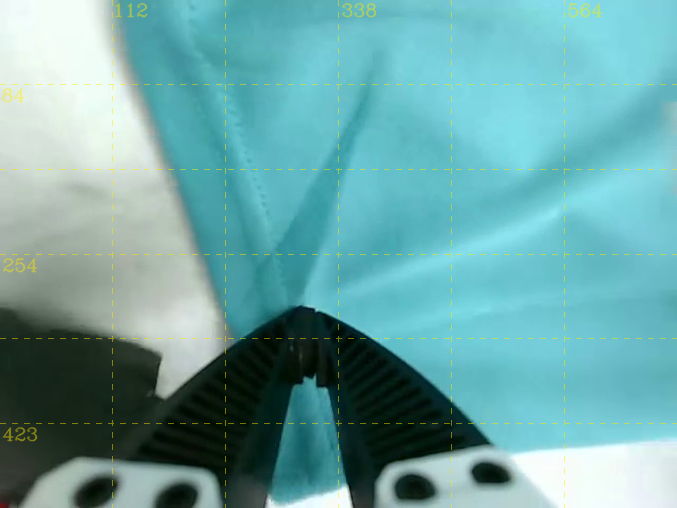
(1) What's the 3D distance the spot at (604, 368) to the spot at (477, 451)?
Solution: 100 mm
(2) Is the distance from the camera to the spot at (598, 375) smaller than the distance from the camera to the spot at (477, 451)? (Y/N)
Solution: N
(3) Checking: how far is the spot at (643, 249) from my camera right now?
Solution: 144 mm
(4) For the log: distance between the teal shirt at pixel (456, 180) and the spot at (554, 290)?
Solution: 49 mm
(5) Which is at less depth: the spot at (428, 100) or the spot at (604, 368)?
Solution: the spot at (428, 100)
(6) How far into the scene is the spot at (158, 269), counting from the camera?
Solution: 134 mm
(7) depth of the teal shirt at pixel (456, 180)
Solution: 131 mm
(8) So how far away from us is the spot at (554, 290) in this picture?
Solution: 147 mm
